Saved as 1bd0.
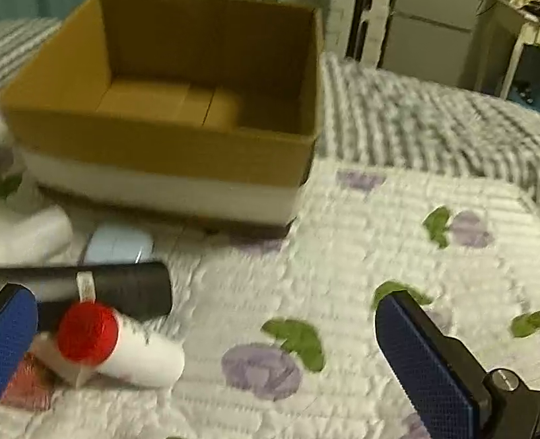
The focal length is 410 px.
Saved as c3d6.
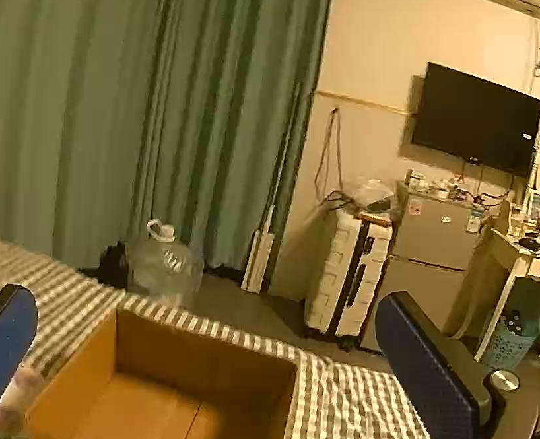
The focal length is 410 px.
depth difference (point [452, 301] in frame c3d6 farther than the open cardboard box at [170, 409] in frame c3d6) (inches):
53.4
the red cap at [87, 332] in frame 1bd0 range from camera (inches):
7.3
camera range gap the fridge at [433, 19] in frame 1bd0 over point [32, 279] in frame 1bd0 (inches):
51.8
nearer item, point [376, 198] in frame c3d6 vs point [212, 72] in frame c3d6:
point [376, 198] in frame c3d6
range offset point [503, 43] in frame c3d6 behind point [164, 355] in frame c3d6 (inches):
53.6
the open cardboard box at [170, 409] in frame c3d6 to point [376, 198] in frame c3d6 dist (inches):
58.8
